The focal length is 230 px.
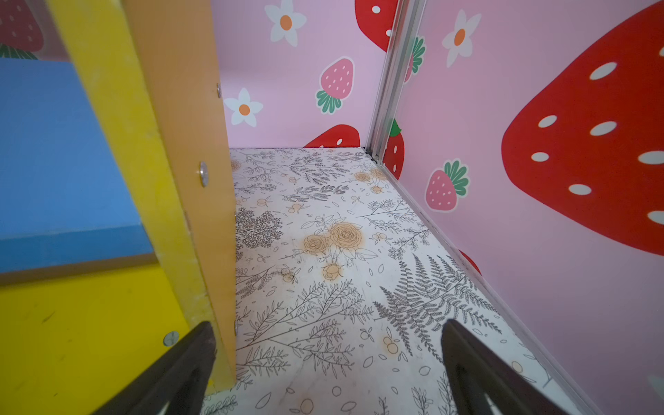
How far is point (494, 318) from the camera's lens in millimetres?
227

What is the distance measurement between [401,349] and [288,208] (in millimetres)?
199

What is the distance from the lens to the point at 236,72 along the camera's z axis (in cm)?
38.6

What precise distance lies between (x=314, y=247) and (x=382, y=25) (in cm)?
39.1

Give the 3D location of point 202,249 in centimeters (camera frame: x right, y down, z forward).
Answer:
(-5.3, 1.8, 9.7)

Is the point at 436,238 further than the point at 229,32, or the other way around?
the point at 229,32

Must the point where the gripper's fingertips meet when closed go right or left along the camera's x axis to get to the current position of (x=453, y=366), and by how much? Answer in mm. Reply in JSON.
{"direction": "right", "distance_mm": 47}

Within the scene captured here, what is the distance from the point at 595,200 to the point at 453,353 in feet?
0.747

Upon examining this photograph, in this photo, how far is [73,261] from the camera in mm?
72

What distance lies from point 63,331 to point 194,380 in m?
0.162

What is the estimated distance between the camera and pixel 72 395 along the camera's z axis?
0.141 m

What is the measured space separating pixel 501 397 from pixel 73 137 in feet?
0.596

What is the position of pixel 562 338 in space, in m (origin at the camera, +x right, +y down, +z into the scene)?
(0.226, 0.123, 0.224)

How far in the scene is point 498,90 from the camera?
281 millimetres

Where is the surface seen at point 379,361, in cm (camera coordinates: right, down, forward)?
(4.1, 11.9, 18.5)

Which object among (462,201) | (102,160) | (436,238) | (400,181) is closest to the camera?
(102,160)

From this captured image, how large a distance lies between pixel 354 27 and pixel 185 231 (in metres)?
0.446

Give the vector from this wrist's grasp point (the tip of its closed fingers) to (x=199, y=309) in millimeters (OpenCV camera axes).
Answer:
(-58, -5, 12)

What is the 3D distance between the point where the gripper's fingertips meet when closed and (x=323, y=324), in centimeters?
11.9

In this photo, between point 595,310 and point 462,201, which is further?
point 462,201

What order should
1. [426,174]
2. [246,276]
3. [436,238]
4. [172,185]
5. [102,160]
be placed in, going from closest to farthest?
1. [172,185]
2. [102,160]
3. [246,276]
4. [436,238]
5. [426,174]

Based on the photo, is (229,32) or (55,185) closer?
(55,185)

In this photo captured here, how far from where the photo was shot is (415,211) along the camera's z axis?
351mm

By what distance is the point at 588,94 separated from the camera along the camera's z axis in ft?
0.669

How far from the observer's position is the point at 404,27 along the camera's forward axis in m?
0.407

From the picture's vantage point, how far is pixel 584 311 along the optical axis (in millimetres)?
212

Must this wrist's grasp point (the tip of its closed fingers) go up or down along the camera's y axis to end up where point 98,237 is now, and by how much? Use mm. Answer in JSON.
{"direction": "up", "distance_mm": 40}
